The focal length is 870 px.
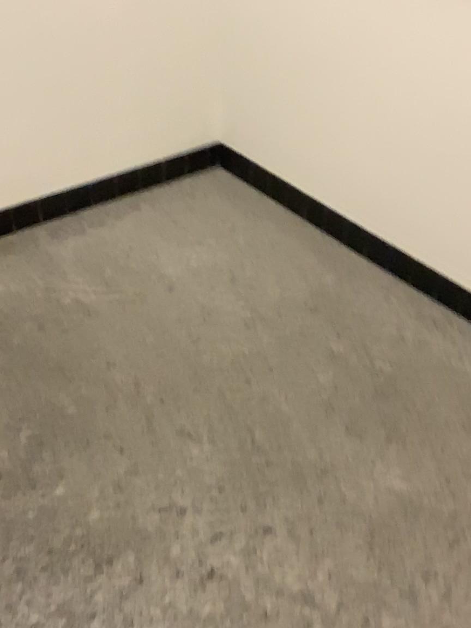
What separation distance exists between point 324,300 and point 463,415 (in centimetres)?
58

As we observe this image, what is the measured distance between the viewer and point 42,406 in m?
2.21

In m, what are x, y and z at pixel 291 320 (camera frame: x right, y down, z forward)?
(0.16, 0.02, 2.53)

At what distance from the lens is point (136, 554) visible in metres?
1.85

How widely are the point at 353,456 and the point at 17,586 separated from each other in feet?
2.72

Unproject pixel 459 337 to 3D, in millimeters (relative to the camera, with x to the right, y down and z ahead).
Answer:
(630, 67, 2466)

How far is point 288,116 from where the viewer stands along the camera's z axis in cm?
287

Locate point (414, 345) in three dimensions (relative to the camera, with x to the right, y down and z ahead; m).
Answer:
(0.50, 0.09, 2.44)

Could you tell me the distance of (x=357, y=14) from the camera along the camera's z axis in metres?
2.47

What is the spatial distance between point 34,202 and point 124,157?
1.20 feet

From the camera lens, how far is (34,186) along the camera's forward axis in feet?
9.43

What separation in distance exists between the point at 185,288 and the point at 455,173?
85cm

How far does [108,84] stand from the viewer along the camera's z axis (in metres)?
2.86

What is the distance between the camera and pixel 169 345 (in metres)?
2.43

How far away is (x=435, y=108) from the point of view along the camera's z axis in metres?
2.36

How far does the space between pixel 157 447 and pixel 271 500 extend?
1.05 feet

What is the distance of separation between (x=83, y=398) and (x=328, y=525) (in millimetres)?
723

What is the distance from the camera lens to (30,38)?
8.56 feet
